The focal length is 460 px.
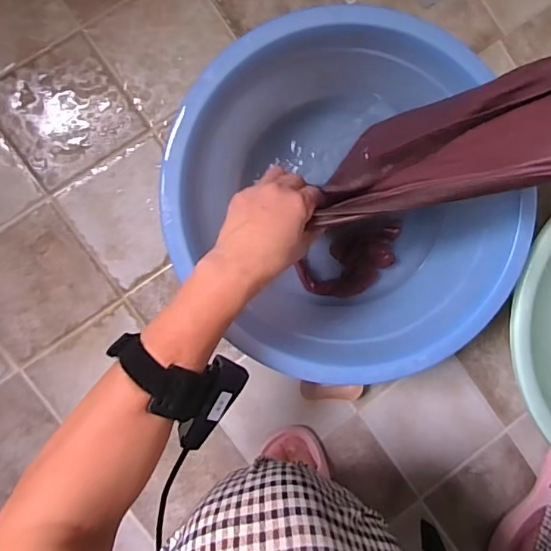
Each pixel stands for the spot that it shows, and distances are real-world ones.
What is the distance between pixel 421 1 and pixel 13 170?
0.557m

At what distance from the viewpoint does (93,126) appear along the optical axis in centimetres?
58.9

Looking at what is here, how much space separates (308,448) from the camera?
2.059 feet

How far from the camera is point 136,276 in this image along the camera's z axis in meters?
0.616

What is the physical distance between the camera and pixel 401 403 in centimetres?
62.9

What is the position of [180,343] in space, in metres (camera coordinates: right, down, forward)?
(-0.066, 0.046, 0.365)

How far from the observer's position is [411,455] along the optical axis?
631 millimetres

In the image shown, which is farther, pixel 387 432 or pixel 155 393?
pixel 387 432

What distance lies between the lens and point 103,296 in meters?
0.617

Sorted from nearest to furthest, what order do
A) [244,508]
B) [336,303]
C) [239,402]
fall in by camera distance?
[244,508] → [336,303] → [239,402]

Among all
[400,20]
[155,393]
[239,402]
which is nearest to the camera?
[155,393]

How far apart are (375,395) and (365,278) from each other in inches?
6.42

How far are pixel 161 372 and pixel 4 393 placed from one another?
376mm

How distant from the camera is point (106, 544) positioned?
14.63 inches

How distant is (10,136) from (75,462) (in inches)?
16.65

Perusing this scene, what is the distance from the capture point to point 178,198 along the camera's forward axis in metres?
0.441

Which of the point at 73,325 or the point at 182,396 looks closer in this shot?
the point at 182,396

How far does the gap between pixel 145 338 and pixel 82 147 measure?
32.9 cm

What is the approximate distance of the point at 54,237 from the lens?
606 millimetres

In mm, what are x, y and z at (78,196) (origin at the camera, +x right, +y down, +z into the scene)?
(-236, -102, 598)

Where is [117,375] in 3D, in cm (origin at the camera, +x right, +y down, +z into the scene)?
(-10.9, 6.7, 36.6)

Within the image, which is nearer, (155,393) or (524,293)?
(155,393)

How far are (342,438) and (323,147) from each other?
388 mm
